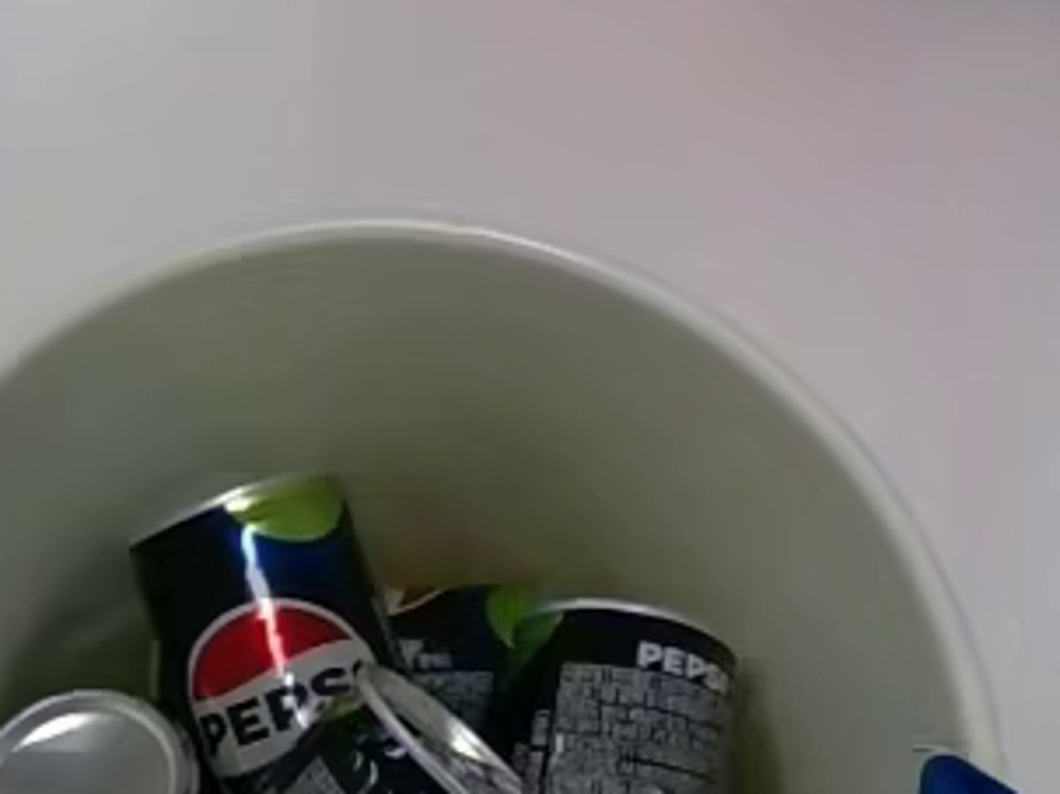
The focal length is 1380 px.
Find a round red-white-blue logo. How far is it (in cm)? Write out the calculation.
Position in the image: (253, 683)
Opposite edges: (201, 739), (323, 609)
Size in pixels = sqrt((323 - 201)**2 + (739 - 609)**2) = 178 px
True size ~ 3.9 cm
Distance = focal length * true size / size in pixels = 1380 * 3.9 / 178 = 30.2 cm
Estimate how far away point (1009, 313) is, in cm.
53.9
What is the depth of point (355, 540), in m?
0.316
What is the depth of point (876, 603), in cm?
25.9
